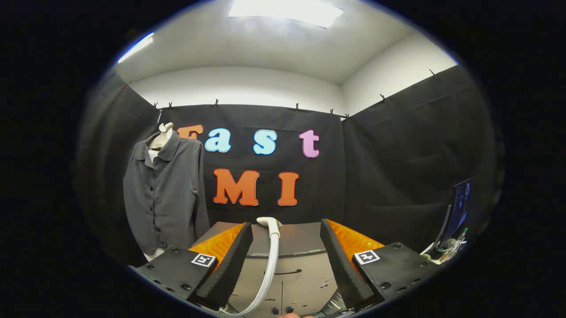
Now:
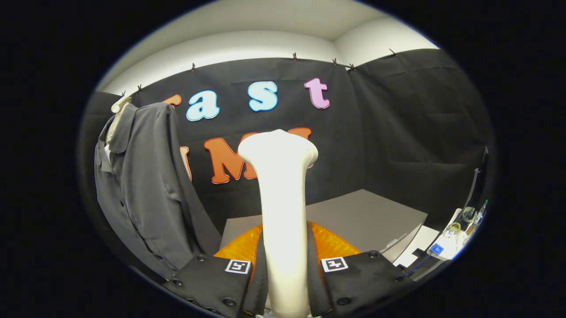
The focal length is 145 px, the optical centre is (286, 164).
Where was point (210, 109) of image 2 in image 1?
[223, 145]
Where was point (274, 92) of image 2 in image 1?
[273, 140]
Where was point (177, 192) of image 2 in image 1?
[197, 190]
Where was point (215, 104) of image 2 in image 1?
[228, 142]
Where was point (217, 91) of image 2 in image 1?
[231, 131]
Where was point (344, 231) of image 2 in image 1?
[290, 239]
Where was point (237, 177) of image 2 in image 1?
[233, 201]
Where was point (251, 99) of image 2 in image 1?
[255, 143]
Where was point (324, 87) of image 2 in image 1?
[316, 138]
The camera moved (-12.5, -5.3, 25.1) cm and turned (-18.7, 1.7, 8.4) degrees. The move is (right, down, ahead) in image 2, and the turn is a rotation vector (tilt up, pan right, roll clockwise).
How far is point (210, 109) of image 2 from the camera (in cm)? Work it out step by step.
In image 1: (223, 145)
Lens distortion: too large to triangulate
Estimated depth ≈ 82.1 cm
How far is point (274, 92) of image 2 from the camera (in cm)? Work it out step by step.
In image 1: (273, 140)
Lens distortion: too large to triangulate
Estimated depth ≈ 93.0 cm
